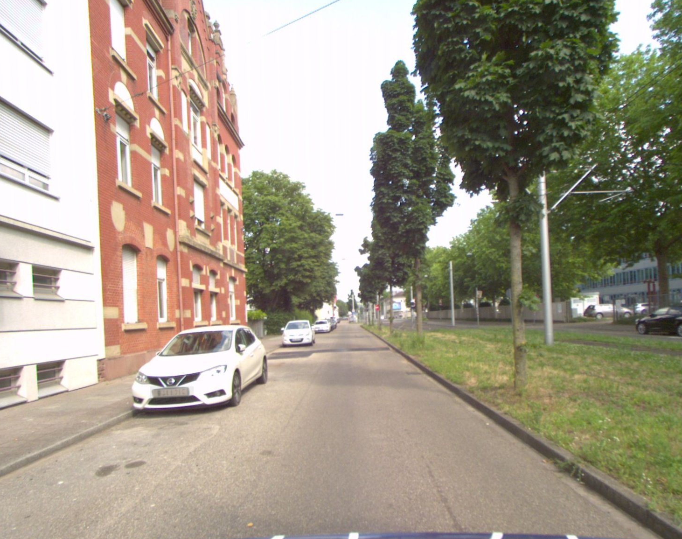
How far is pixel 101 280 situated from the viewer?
1146cm

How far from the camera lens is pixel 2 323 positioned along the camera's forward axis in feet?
26.6

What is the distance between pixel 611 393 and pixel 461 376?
334 cm

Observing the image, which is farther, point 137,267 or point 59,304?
point 137,267

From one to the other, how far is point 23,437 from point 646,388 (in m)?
10.5

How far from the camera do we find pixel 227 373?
7.51 m

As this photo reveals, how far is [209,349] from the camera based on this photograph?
10294 mm

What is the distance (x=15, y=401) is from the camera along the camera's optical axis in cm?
827

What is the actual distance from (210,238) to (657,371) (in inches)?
701

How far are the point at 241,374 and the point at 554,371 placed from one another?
7.42 m

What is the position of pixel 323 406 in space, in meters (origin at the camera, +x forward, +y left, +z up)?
(7.79, 0.32, -2.59)

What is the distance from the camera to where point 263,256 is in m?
43.0

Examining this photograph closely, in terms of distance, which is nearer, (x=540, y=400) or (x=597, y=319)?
(x=540, y=400)

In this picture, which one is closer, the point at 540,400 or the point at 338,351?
the point at 540,400

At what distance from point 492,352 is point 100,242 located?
12.8 m

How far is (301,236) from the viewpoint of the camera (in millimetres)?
41972

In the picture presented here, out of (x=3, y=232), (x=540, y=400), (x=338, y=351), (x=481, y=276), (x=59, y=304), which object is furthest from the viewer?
(x=481, y=276)

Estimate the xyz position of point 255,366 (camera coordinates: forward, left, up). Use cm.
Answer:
(941, 192, -220)

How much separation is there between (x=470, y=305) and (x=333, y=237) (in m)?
36.8

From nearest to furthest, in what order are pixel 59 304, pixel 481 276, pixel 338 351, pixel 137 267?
pixel 59 304, pixel 137 267, pixel 338 351, pixel 481 276

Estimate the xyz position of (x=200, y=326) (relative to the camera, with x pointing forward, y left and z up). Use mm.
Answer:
(17588, 5787, -2423)

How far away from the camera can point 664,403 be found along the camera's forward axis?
612cm

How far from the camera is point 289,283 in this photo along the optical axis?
4277 cm
